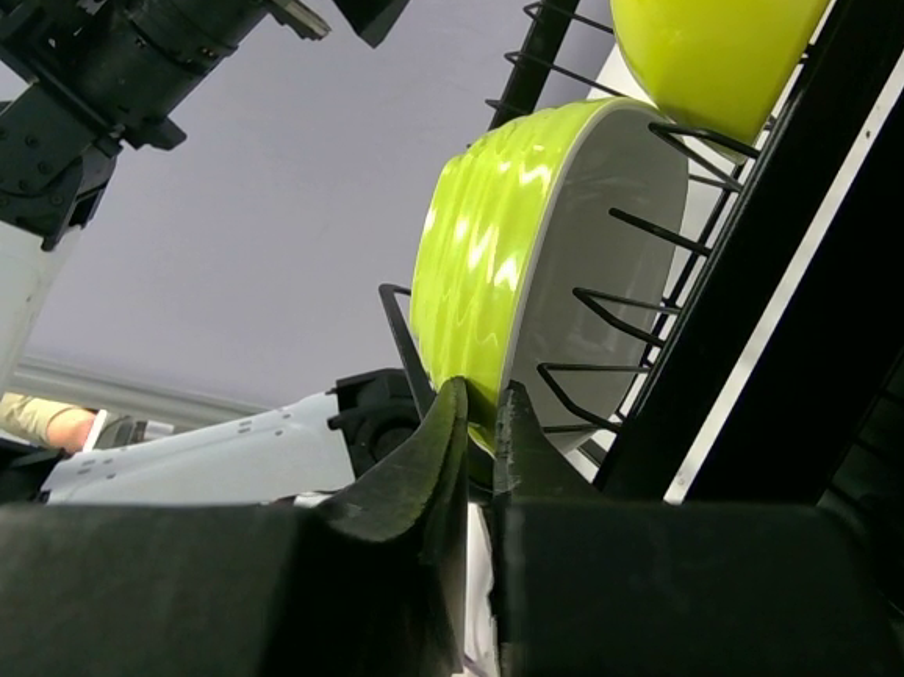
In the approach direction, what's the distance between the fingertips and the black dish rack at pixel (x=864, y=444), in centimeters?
3 centimeters
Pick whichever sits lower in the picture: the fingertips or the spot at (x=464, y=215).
the fingertips
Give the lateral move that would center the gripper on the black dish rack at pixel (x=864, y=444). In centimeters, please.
right by 14 centimeters
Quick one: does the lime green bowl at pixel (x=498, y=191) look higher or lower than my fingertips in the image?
higher
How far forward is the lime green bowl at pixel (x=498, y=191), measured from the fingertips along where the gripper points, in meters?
0.04 meters
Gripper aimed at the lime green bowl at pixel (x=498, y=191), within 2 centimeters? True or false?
false
